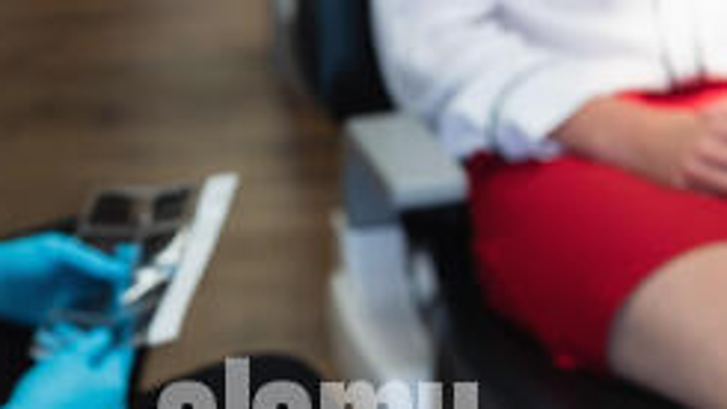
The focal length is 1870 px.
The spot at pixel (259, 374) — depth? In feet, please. 4.4 feet.
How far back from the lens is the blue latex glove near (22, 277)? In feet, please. 4.8 feet.
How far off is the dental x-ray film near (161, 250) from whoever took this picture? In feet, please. 4.6 feet.
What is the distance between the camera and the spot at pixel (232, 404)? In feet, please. 4.3 feet.
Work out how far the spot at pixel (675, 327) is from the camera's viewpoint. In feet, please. 4.5 feet.
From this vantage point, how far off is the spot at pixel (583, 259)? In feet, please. 4.8 feet.
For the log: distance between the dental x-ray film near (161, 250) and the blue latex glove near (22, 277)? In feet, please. 0.5 feet.
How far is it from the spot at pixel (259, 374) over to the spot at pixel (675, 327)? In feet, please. 1.0 feet.
